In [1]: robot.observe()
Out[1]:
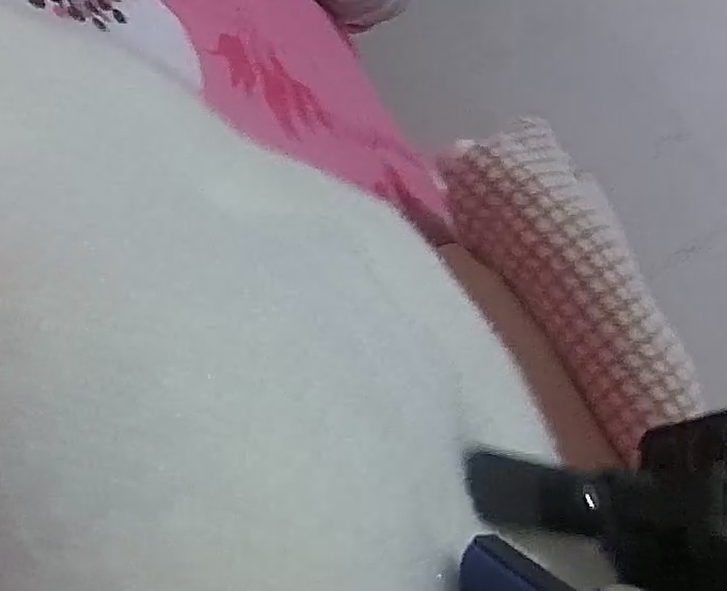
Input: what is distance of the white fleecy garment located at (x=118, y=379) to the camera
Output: ~4.3 inches
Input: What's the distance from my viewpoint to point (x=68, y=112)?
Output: ~6.1 inches
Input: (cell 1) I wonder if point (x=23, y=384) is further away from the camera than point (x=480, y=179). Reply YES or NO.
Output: NO
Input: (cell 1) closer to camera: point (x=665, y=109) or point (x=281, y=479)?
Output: point (x=281, y=479)
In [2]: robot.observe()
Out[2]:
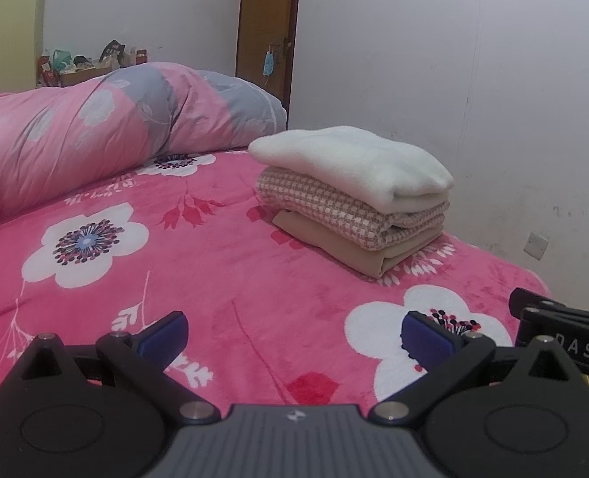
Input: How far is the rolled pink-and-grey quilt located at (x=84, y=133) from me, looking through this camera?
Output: ~23.8 inches
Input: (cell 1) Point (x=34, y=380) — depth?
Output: ~4.0 inches
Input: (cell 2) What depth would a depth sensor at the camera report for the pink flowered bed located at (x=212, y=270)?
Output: ~18.9 inches
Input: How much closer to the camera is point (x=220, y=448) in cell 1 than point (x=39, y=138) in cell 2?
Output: 16.7 inches
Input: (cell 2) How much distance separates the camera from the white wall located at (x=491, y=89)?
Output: ~40.9 inches
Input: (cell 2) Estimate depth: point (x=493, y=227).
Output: ~46.8 inches
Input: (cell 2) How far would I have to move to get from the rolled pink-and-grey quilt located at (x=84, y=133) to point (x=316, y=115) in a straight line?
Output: ~59.9 inches
